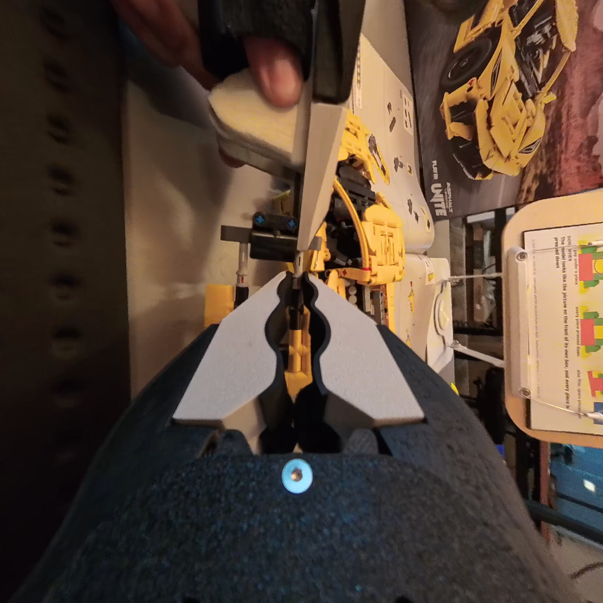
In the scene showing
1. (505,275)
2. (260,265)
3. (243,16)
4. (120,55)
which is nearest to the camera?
(243,16)

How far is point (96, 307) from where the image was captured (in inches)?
4.41

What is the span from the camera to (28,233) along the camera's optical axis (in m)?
0.095

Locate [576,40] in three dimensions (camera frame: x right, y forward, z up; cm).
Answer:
(33.7, 31.0, 32.0)

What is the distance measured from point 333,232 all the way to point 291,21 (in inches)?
5.25

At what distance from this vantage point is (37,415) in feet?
0.316

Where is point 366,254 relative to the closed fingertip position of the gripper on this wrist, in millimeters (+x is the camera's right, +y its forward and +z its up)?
(48, 33, 19)

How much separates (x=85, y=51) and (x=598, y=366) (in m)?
0.573

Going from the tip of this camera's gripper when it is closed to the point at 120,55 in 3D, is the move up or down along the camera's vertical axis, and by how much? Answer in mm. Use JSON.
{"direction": "up", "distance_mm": 106}

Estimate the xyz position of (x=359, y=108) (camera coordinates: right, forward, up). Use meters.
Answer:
(0.069, 0.299, 0.228)

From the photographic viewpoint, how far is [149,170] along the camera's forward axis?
5.67 inches

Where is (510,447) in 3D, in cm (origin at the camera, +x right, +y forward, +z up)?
(169.1, 205.0, -118.5)

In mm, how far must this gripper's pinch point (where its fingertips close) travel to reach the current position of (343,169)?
115

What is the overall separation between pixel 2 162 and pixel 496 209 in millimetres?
529

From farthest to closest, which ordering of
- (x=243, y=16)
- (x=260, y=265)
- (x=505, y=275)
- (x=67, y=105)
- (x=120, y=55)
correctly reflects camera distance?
(x=505, y=275)
(x=260, y=265)
(x=120, y=55)
(x=67, y=105)
(x=243, y=16)

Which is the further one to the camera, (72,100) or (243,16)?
(72,100)

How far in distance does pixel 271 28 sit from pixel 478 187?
0.443 meters

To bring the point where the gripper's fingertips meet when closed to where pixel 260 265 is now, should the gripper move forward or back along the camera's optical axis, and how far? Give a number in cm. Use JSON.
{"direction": "forward", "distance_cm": 4.7}

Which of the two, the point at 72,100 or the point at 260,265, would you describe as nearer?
the point at 72,100

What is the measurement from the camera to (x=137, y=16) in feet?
0.354

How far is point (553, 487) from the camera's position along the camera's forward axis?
1.747 m

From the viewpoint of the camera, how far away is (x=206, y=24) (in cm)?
8.7

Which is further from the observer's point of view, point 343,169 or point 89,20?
point 343,169

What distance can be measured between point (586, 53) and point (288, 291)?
0.497 metres

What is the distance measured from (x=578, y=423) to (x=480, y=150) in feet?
1.365

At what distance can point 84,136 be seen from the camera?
0.109 metres

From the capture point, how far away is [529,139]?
35.7cm
